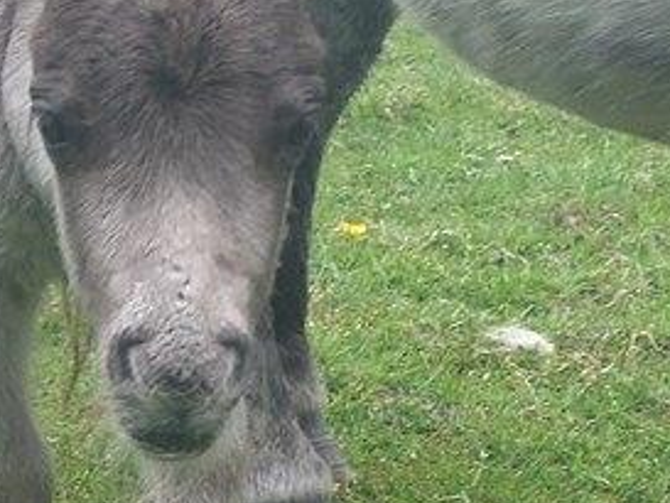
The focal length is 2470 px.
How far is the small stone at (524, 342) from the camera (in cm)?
668.2
